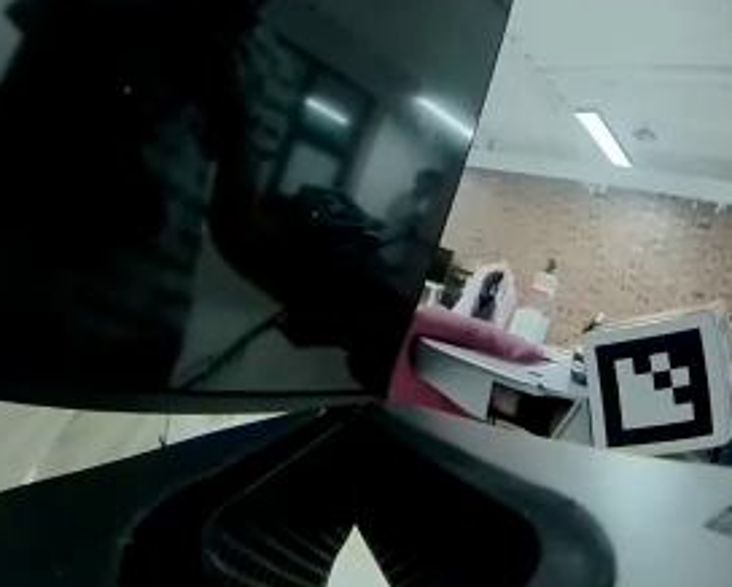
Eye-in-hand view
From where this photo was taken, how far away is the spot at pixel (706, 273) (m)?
about 3.310 metres
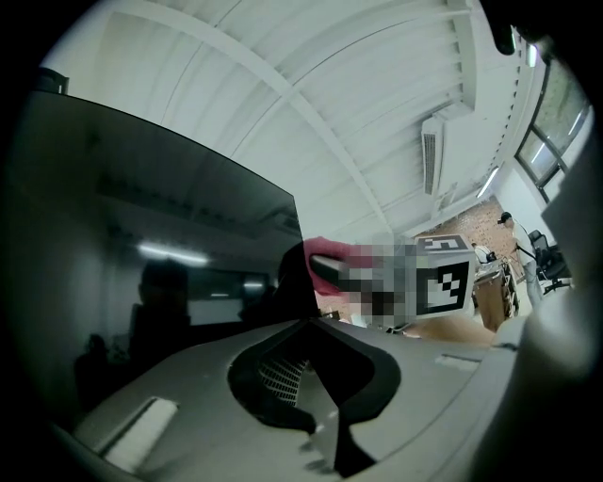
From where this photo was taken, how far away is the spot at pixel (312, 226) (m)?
about 2.743 metres
